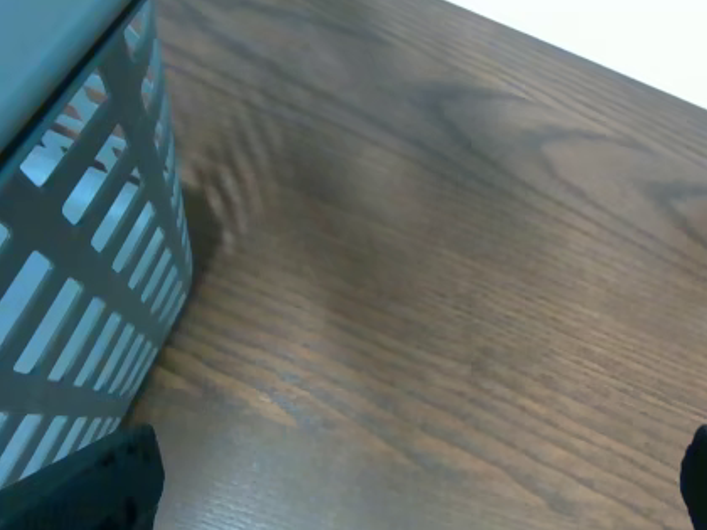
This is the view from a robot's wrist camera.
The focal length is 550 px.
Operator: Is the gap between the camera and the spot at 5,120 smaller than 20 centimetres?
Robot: yep
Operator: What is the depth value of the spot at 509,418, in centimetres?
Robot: roughly 34.5 centimetres
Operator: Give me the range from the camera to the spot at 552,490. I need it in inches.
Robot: roughly 13.1 inches
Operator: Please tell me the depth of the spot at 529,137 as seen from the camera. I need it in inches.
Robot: roughly 16.4 inches
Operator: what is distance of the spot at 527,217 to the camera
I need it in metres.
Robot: roughly 0.393 metres
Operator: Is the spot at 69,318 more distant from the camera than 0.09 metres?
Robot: yep
